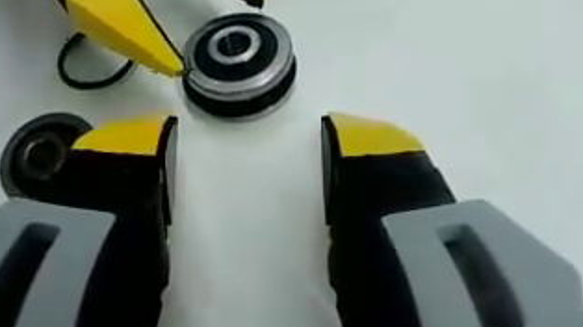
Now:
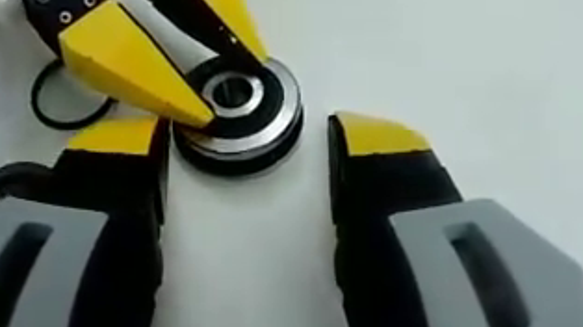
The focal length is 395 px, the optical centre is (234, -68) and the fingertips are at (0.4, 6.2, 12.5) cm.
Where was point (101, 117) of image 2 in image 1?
[118, 81]
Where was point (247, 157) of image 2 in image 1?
[244, 97]
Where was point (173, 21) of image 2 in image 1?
out of view
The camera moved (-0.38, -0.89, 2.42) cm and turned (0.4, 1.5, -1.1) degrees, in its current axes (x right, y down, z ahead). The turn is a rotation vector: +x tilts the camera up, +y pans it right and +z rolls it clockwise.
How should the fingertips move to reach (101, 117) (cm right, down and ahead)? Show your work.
In image 1: (118, 81)
Lens distortion: too large to triangulate
Depth by eye ~ 13.5 cm
Right of the camera ~ -5.2 cm
Down from the camera ~ 7.2 cm
From the fingertips = (right, down, depth) - fingertips = (-5.2, 7.2, 13.5) - (0.4, 6.2, 12.5) = (-5.6, 1.0, 1.0) cm
Between the fingers? no
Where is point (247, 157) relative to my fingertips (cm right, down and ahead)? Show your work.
In image 1: (244, 97)
Lens distortion: too large to triangulate
Depth by eye ~ 10.2 cm
Right of the camera ~ 0.4 cm
Down from the camera ~ 6.6 cm
From the fingertips = (right, down, depth) - fingertips = (0.4, 6.6, 10.2) - (0.4, 6.2, 12.5) = (0.0, 0.4, -2.3) cm
Between the fingers? yes
